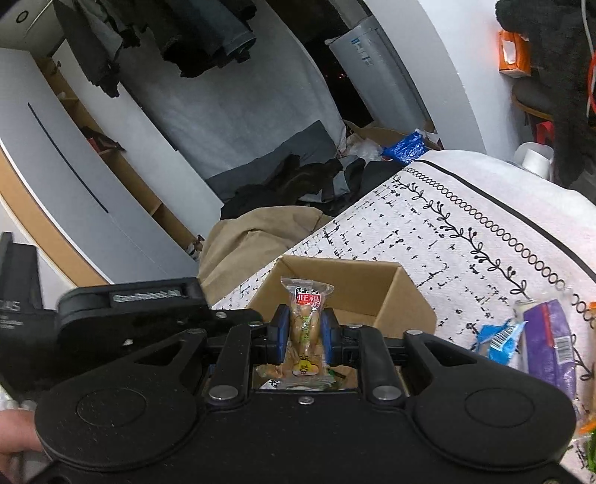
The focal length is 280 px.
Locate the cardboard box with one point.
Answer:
(406,298)

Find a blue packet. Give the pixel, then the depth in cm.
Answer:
[501, 341], 16.5 cm

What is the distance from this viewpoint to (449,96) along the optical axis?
2.090 feet

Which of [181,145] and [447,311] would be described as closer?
[447,311]

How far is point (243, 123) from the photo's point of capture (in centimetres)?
170.7

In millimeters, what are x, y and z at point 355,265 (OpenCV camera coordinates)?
(39, 16, 218)

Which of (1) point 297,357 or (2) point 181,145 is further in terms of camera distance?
(2) point 181,145

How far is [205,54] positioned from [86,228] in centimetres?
92.5

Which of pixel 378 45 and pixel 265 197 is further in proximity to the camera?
pixel 265 197

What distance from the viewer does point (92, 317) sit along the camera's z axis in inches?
3.58

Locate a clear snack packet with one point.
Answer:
[304,331]

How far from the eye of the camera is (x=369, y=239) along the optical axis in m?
0.38

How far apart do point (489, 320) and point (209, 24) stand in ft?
4.10

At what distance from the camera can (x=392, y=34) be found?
2.065 feet

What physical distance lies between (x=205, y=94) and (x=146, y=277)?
1.22 metres

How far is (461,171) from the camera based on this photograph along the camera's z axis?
1.146 ft

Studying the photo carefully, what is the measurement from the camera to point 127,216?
3.927 feet

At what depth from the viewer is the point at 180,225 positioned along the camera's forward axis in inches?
70.35

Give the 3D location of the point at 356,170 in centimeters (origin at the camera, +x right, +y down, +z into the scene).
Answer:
(26.5, -38.6, 138.6)

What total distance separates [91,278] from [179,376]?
43.03 inches

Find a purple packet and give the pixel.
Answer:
(549, 344)
